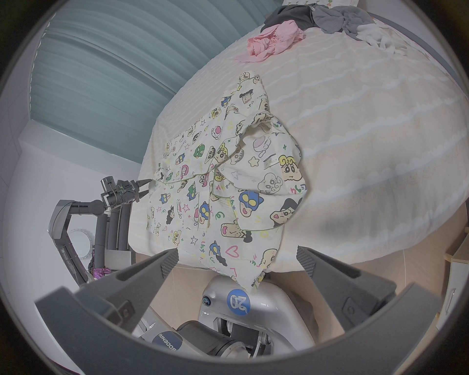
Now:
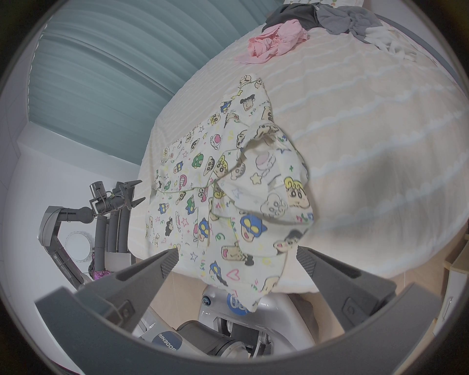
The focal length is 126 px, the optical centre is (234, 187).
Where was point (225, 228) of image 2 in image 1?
[224, 207]
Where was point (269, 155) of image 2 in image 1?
[265, 138]
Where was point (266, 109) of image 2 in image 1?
[263, 101]
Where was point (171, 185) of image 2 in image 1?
[173, 176]
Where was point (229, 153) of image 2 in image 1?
[228, 141]
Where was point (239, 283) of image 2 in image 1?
[238, 260]
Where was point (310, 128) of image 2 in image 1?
[302, 115]
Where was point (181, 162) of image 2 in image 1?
[183, 154]
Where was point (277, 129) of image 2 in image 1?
[272, 115]
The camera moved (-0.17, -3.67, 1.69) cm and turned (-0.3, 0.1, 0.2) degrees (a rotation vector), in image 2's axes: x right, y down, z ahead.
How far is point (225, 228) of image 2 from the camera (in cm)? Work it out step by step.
Same point in image 1: (224, 207)
Lens distortion: small
Without the rotation = (224, 207) rotated by (0.3, -0.1, -0.2) degrees = (224, 206)
Shift in y = 206 − 228 = -22 px
Pixels from centre = 206 − 187 = 19 px
Depth = (focal length × move down − pixels from centre × move ahead) ÷ shift = (126 × (-3.67) − 19 × 1.69) ÷ (-22) = (-462.42 − 32.11) ÷ (-22) = -494.53 ÷ (-22) = 22.5 cm
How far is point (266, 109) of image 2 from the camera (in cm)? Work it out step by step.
Same point in image 1: (263, 101)
Lens distortion: too large to triangulate
Depth ≈ 22.9 cm
